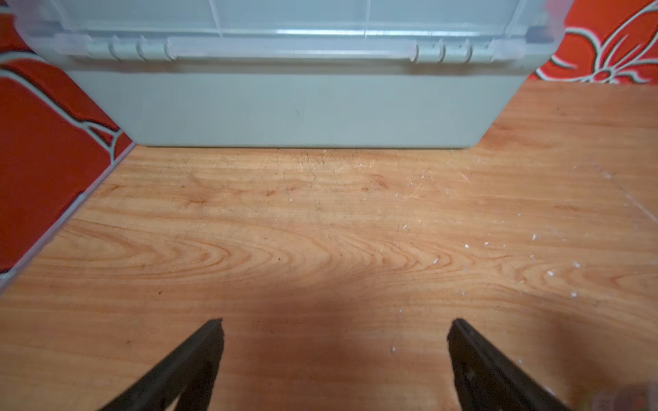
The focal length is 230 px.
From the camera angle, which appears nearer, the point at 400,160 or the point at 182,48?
the point at 182,48

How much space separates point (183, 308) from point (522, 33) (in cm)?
32.2

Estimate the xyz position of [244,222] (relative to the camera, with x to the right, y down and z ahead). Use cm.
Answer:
(-8.2, 2.0, 21.3)

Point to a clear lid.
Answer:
(295, 18)

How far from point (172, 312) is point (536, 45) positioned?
13.17 inches

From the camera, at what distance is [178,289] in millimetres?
176

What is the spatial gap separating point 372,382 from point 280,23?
24.1 centimetres

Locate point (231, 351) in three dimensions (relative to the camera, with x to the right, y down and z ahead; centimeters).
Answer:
(-6.7, 9.5, 15.2)

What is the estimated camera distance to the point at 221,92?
0.21 m

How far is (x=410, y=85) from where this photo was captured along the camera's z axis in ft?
0.66

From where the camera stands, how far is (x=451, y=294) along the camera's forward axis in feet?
0.58

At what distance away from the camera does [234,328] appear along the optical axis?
0.16m

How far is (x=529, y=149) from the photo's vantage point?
0.28m

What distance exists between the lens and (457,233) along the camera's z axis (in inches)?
8.20

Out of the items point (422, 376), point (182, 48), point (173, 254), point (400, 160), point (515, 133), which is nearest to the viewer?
point (422, 376)

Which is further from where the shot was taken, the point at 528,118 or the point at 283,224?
the point at 528,118

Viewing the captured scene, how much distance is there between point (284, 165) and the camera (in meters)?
0.26

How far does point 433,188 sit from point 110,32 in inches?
11.88
